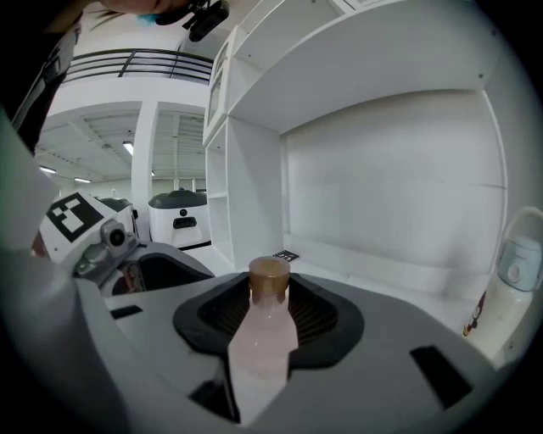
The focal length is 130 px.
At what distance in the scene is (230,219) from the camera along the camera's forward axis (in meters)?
0.38

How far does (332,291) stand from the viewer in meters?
0.07

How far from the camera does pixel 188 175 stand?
4.60 meters

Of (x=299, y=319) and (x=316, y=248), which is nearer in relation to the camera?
(x=299, y=319)

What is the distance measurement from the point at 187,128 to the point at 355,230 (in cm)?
303.3

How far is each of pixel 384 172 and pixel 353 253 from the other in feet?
0.81

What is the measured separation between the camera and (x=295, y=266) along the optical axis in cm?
42.4

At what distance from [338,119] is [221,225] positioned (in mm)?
653

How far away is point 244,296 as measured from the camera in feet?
0.29

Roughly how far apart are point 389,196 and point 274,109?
405 millimetres

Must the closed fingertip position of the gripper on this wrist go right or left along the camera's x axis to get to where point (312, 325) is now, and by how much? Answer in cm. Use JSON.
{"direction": "right", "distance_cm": 3.4}

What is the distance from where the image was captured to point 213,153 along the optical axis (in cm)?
56.1

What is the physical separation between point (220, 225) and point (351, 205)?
57.1cm

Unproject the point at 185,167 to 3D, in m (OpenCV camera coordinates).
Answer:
(-3.070, -1.711, 3.934)

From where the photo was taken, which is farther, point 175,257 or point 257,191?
point 257,191

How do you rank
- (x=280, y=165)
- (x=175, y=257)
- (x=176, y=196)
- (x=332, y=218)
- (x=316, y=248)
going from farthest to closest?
(x=176, y=196) → (x=280, y=165) → (x=316, y=248) → (x=332, y=218) → (x=175, y=257)

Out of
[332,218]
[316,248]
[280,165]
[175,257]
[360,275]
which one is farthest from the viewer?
[280,165]

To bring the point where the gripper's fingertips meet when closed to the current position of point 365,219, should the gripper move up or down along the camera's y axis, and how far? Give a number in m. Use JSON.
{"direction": "up", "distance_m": 0.042}

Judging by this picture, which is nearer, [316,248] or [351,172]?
[351,172]

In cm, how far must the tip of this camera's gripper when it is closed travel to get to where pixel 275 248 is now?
40.9

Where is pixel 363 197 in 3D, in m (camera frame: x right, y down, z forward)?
(0.260, -0.051, 0.314)

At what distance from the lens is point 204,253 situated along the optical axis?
1.783 ft

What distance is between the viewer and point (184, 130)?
198.2 centimetres

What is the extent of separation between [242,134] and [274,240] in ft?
1.31

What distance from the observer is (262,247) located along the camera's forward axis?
18.28 inches

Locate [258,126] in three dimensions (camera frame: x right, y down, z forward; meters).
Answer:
(-0.047, -0.321, 0.409)

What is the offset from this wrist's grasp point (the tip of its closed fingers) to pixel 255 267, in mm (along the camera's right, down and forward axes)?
(-5, -12, -12)
